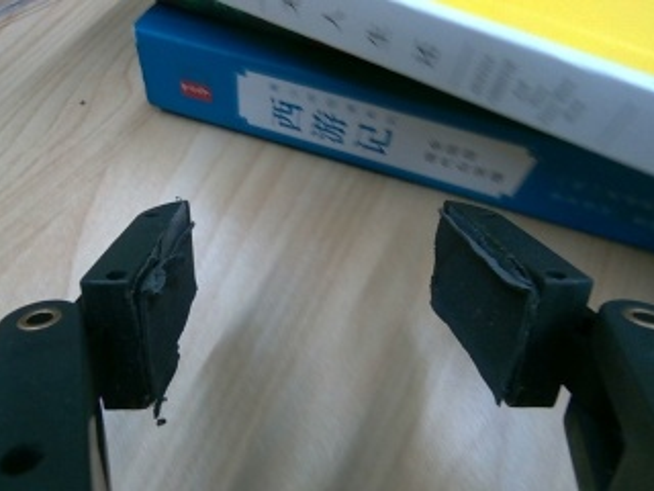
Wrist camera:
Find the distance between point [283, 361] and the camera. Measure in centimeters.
11.2cm

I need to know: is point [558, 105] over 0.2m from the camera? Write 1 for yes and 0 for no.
0

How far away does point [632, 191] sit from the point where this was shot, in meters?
0.121m

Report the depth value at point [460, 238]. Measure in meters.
0.089m

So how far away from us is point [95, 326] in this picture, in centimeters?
6.9cm

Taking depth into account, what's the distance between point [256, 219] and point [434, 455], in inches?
3.1in

